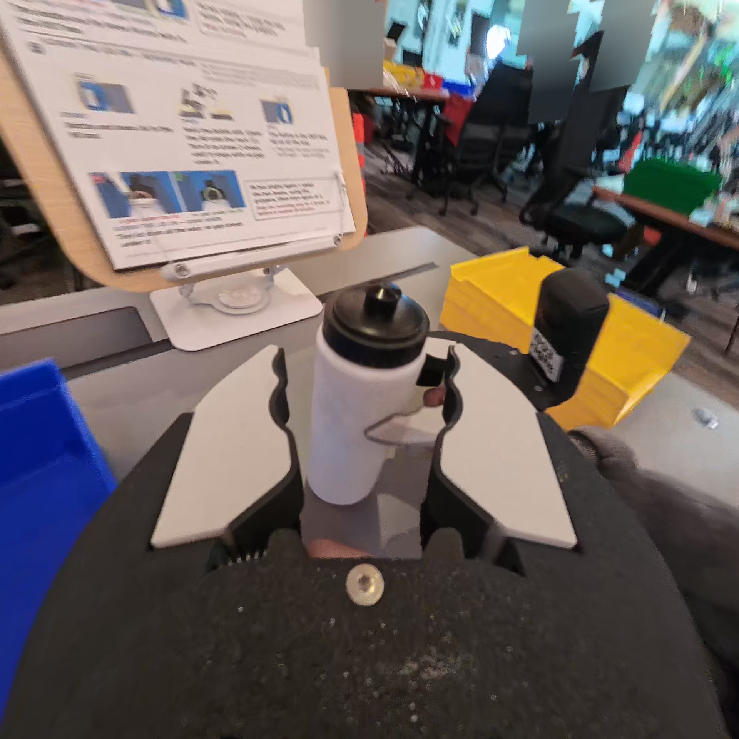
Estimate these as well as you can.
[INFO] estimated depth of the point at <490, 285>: 571 millimeters
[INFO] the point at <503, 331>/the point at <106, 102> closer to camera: the point at <106, 102>
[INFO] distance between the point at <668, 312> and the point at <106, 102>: 2990 millimeters
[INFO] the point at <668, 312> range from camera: 2160 millimeters
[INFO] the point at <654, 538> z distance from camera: 268 millimeters
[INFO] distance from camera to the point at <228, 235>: 338 millimeters
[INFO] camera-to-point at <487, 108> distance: 2350 millimeters
